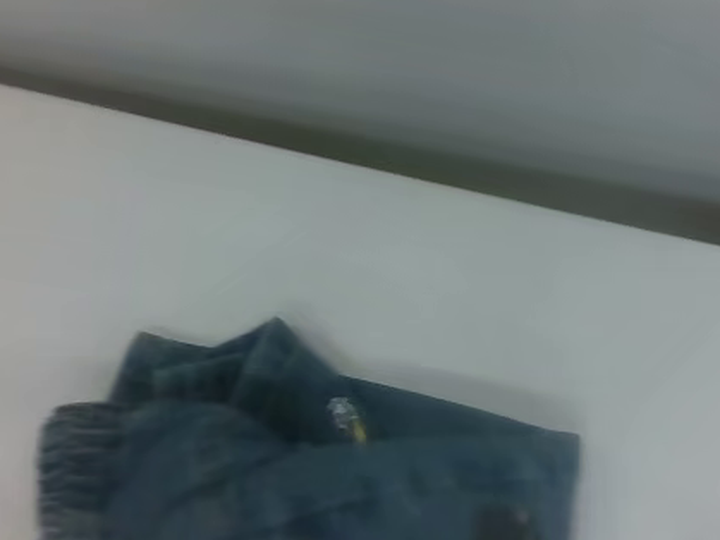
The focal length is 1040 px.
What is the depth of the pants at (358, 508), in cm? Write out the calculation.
Real size ≈ 26.6 cm
Edge pixels: (38, 508), (571, 508)
Size in pixels = 571 - 38 = 533 px
Distance = focal length × real size / size in pixels = 1040 × 26.6 / 533 = 51.9 cm
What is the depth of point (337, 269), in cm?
56.7
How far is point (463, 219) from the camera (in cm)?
56.7
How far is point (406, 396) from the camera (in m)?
0.534
